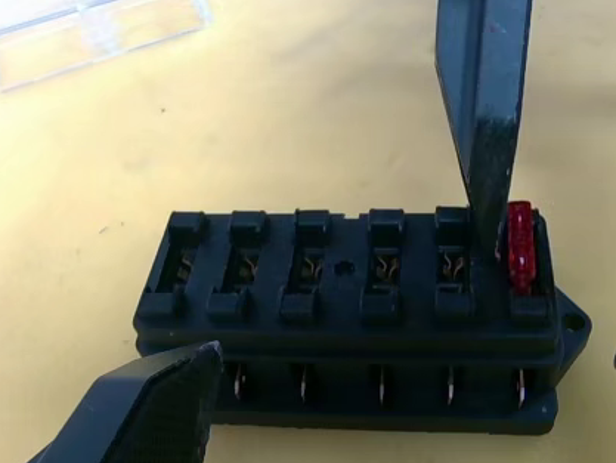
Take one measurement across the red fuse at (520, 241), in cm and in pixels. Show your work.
Real size: about 2.1 cm
Edge pixels: (519, 201), (523, 294)
Size in pixels = sqrt((523 - 519)^2 + (294 - 201)^2) = 93 px
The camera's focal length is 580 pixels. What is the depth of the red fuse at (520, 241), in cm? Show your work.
Distance from the camera = focal length * real size / size in pixels = 580 * 2.1 / 93 = 13.1 cm
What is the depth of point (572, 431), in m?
0.13
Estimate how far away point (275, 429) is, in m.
0.14
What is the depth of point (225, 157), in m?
0.19
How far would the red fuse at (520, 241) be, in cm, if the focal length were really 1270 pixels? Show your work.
Distance from the camera = focal length * real size / size in pixels = 1270 * 2.1 / 93 = 28.7 cm
